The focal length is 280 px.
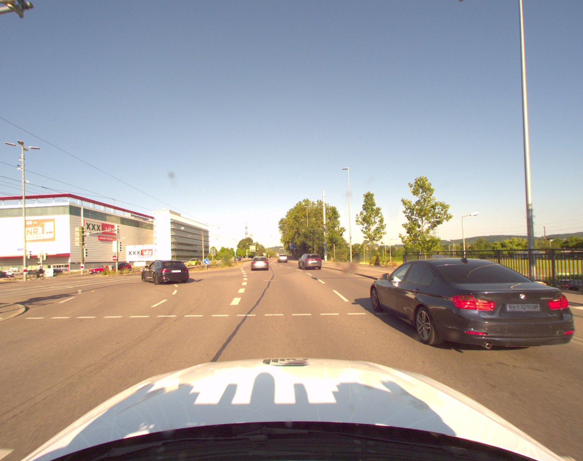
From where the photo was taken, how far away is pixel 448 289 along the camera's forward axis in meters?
4.23

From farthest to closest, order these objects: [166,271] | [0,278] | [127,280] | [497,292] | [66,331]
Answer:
[0,278]
[127,280]
[166,271]
[66,331]
[497,292]

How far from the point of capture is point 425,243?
2075 cm

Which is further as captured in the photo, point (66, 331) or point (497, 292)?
point (66, 331)

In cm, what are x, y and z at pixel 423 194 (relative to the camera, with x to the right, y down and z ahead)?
(1010, -261, 2175)

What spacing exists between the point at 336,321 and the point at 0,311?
977cm

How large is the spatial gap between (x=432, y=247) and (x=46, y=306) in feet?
72.7

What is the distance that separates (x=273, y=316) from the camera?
22.2 feet

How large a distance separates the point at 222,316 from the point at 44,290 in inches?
548

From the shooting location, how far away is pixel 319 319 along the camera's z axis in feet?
20.9

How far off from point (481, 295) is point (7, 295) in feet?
58.8

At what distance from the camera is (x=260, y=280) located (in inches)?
680

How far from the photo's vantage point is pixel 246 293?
11352 millimetres

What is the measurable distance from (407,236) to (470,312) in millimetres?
19338

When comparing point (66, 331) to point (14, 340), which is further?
point (66, 331)

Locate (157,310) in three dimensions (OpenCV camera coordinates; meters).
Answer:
(-3.97, 2.35, 7.90)

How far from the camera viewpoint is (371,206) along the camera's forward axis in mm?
32510

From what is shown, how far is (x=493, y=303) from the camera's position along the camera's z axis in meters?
3.48

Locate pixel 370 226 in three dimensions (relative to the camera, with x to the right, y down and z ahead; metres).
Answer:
(9.14, -0.40, 32.39)

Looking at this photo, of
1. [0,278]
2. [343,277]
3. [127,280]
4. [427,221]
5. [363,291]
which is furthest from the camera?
[0,278]

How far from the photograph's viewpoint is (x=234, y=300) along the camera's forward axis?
934cm

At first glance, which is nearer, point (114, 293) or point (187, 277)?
point (114, 293)

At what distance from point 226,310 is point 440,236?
56.5 ft
